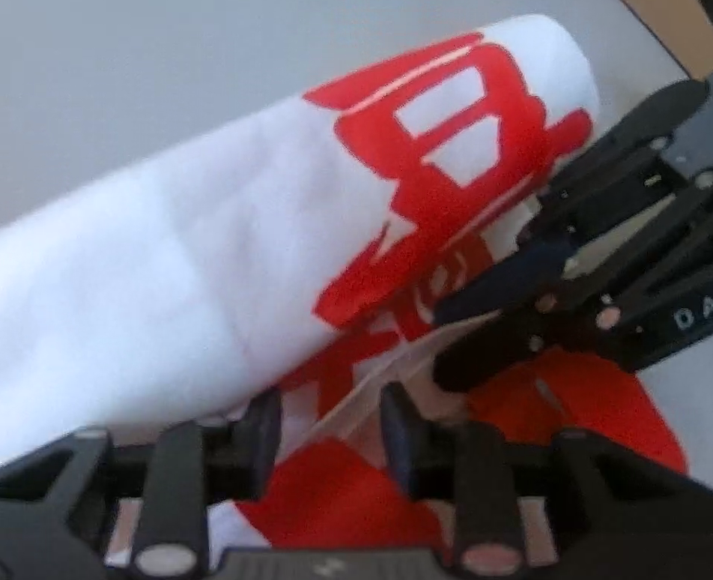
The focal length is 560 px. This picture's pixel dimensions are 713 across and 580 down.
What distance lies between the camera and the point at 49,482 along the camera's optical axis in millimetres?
78

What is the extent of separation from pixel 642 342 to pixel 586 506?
0.233ft

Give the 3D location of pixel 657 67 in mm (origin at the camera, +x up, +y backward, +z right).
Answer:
(192, -405, 270)

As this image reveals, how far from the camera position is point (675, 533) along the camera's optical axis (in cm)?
5.8

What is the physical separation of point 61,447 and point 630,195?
176mm

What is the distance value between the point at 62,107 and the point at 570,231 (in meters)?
0.243

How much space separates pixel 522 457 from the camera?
3.67 inches

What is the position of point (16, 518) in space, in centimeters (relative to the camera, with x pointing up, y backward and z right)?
(-3.2, -5.9, -4.5)

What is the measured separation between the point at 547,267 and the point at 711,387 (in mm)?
148

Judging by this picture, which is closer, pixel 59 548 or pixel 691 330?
pixel 59 548

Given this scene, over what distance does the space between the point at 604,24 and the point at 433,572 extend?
50.0 centimetres

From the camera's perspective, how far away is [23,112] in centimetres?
23.0

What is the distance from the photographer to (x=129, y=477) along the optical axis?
90 mm

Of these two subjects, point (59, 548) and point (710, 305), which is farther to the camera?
point (710, 305)

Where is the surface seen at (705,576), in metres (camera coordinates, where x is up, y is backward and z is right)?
(-0.035, -0.049, 0.042)

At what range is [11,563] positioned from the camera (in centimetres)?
5.0

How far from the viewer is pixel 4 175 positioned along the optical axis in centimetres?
21.0

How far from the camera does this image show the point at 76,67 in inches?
9.97

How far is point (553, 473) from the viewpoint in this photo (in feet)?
0.295

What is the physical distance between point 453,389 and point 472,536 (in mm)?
126
